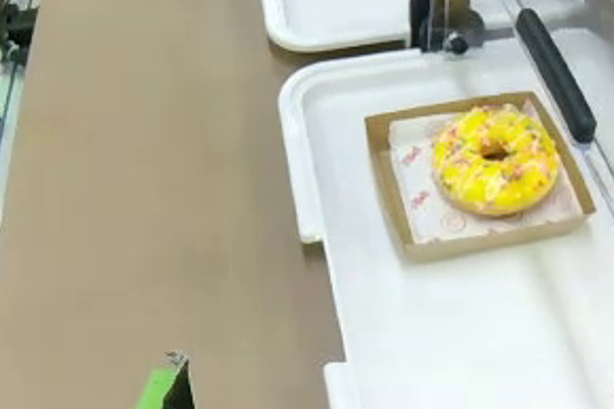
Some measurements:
Of two statements, 'the yellow donut is left of the centre' and 'the yellow donut is right of the centre', which is false, the second or the first?
=> the first
Say someone nudges the yellow donut straight toward the middle of the picture. Would it slide right or left?
=> left
